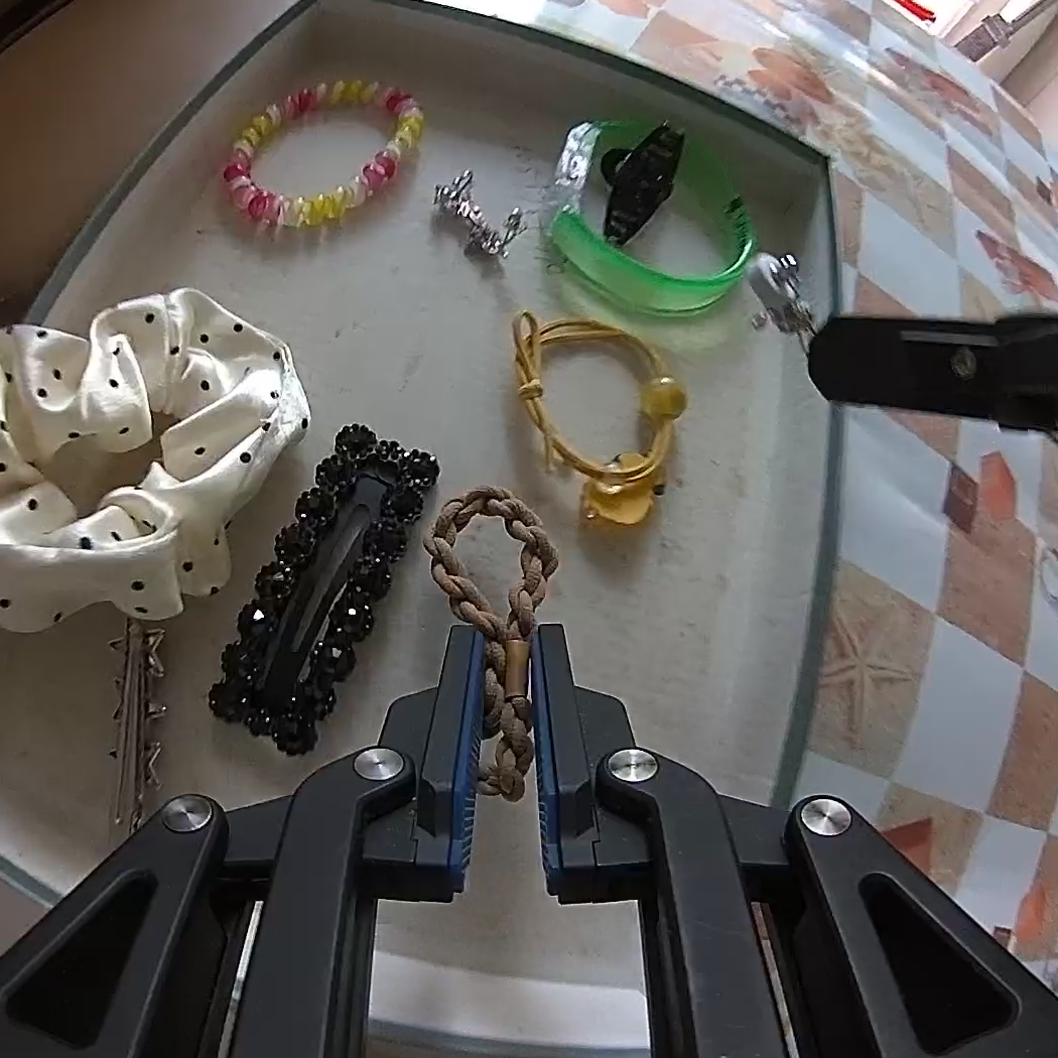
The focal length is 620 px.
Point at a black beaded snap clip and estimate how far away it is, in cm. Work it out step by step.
Pixel: (308, 616)
Edges: (270, 563), (372, 610)
Size in pixels = √((372 - 270)² + (610 - 563)²) = 112 px
Real size ≈ 2.6 cm
Distance = focal length · real size / size in pixels = 620 · 2.6 / 112 = 14.4 cm
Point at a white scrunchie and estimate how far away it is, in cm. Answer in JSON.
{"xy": [179, 357], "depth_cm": 13.2}
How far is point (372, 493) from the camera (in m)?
0.148
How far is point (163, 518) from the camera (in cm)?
10.7
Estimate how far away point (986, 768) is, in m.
0.169
